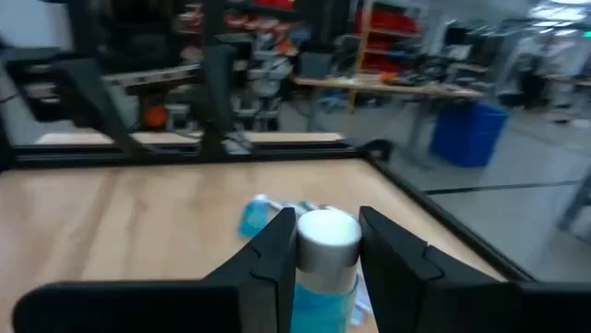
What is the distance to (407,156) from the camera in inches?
127.20

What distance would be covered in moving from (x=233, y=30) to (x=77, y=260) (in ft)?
6.543

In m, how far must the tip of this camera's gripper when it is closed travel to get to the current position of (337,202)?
0.450

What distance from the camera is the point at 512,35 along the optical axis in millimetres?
4914

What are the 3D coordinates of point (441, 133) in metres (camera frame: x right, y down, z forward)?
(1.601, -0.378, 3.272)

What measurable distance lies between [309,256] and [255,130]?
2.362 meters

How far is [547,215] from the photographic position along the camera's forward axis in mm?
2406

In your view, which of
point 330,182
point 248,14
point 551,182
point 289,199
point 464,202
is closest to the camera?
point 289,199

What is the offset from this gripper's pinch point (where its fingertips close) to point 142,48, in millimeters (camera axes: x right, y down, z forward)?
(-135, -115, 129)

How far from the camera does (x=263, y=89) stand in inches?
88.41

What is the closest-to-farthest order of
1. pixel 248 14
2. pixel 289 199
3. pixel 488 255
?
1. pixel 488 255
2. pixel 289 199
3. pixel 248 14

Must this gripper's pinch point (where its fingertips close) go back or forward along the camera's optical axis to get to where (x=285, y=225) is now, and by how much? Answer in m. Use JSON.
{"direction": "back", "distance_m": 0.022}

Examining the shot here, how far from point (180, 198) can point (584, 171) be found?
4561 mm

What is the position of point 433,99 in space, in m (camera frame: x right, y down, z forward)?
(1.331, -0.666, 2.885)

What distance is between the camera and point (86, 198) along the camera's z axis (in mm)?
473

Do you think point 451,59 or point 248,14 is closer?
point 248,14

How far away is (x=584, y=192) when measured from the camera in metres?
2.136

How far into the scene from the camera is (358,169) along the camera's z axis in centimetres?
69.6

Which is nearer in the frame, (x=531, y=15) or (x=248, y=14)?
(x=248, y=14)

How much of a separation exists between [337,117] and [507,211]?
2.430 m

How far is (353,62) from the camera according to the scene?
9.254 feet

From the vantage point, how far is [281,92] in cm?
231.8

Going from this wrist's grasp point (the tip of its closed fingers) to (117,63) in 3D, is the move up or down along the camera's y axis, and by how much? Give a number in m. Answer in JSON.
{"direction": "up", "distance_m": 0.100}

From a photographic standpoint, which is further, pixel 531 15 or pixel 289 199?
pixel 531 15

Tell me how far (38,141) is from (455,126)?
3353 millimetres

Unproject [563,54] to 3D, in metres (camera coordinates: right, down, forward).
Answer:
(4.380, -1.865, 4.837)

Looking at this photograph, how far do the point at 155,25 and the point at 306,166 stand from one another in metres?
0.471
